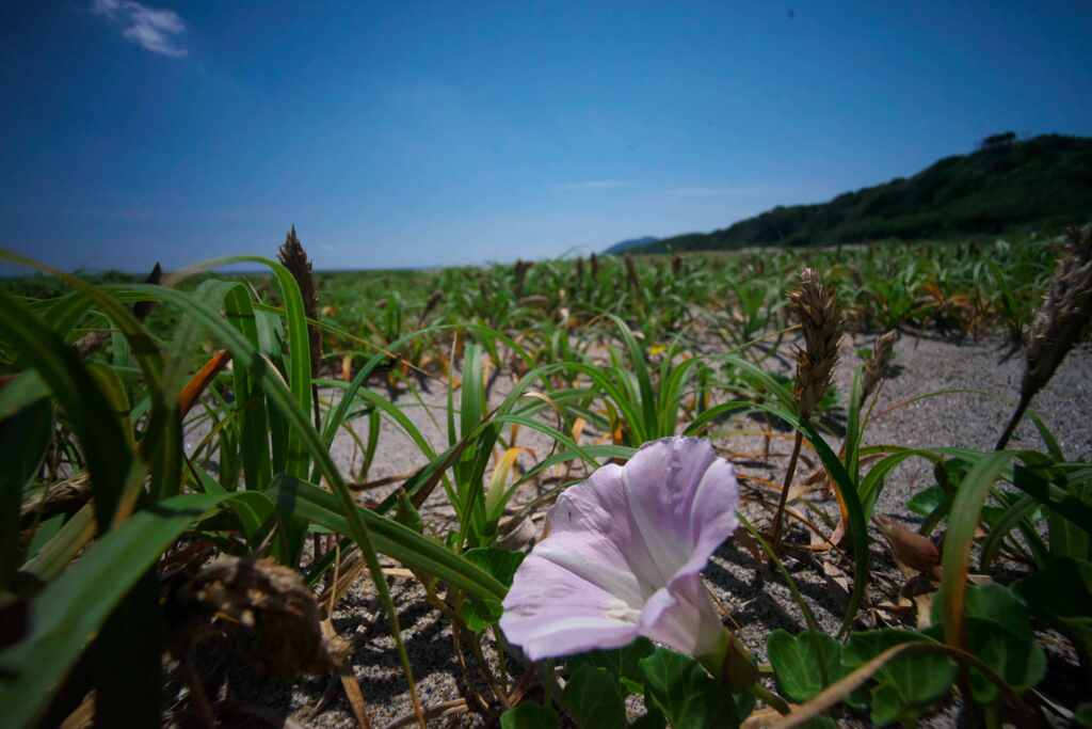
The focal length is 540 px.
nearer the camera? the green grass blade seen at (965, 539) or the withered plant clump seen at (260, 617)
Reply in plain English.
The nearer one is the withered plant clump.

